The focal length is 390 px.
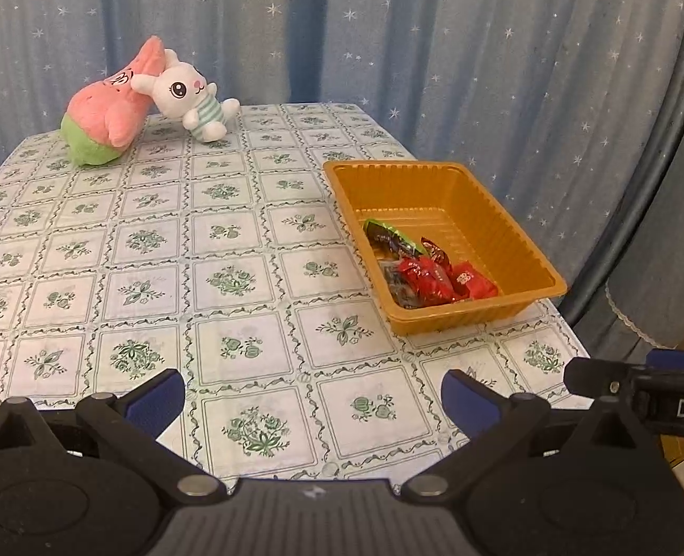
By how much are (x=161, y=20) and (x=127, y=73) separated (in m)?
0.297

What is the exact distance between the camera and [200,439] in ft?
0.904

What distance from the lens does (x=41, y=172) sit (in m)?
0.518

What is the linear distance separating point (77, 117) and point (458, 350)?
62.5 cm

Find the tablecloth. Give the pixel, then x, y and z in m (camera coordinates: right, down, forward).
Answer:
(219, 281), at (-0.128, 0.004, 0.400)

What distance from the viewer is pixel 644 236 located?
37.53 inches

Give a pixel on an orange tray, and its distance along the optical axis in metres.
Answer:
(487,208), 0.476 metres

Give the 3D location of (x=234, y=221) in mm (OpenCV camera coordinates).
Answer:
(-133, -70, 473)

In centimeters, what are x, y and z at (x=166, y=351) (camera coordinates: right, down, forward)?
(-15.9, 6.7, 32.9)

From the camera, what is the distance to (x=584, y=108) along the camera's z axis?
0.923 m

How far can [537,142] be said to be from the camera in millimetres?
1027

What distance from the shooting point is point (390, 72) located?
86.0 centimetres

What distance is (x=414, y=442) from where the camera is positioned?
0.299 m

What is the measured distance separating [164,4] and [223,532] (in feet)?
3.168

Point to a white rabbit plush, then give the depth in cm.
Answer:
(190,97), 55.9 cm

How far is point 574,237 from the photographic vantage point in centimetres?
116.2

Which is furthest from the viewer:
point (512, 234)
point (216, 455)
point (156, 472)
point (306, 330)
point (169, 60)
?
point (169, 60)

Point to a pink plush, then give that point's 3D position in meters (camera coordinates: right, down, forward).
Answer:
[109, 108], at (-0.351, -0.262, 0.484)

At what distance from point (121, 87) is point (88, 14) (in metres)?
0.431

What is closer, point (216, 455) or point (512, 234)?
point (216, 455)

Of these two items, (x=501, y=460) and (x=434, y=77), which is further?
(x=434, y=77)
